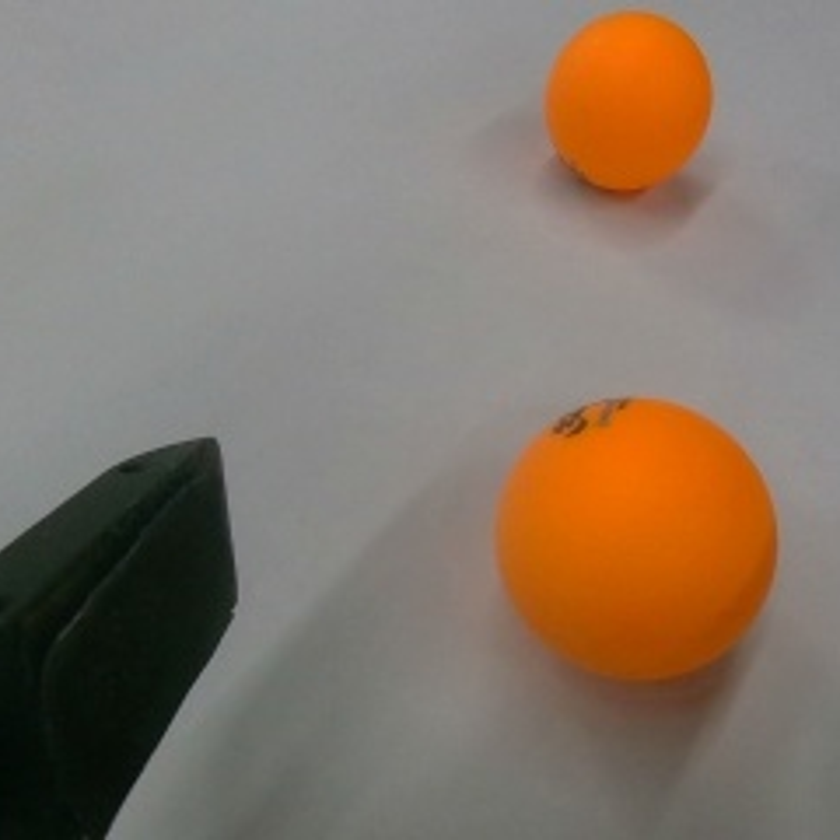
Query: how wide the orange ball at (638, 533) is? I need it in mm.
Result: 37 mm
